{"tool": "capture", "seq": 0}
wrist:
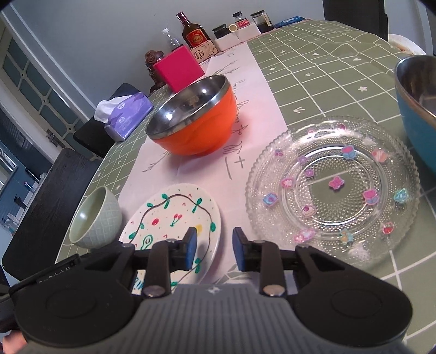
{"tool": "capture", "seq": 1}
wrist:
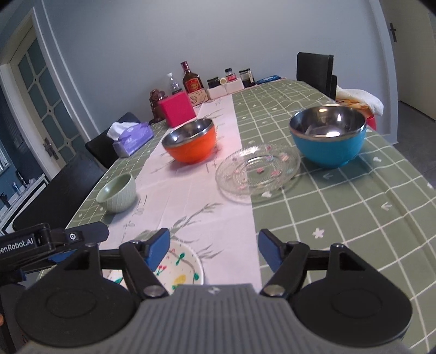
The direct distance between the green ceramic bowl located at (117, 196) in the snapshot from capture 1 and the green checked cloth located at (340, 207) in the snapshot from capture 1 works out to 0.382 m.
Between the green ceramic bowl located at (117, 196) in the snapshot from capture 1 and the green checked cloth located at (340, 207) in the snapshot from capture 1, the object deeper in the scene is the green ceramic bowl.
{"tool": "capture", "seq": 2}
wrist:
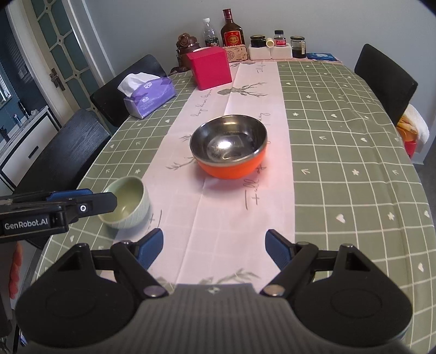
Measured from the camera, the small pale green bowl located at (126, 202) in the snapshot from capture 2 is 0.362 m away.
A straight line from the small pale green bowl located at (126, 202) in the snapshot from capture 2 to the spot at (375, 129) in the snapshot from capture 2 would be 0.570 m long.
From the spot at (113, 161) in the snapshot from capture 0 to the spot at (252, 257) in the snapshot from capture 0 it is 0.504 m.
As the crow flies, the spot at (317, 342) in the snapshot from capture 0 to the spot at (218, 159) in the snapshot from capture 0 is 0.232 m.
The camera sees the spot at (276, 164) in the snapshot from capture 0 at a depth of 0.197 m.
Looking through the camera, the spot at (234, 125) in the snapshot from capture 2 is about 0.363 m away.
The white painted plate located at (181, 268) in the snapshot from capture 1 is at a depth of 0.228 m.
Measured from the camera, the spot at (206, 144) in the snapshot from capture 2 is 0.360 m away.
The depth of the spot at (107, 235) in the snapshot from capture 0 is 0.238 m.
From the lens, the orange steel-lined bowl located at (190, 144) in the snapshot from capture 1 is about 0.413 m away.
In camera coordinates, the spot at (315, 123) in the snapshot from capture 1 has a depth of 0.314 m.
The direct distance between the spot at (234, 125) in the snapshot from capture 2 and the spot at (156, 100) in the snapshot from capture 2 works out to 0.363 m.
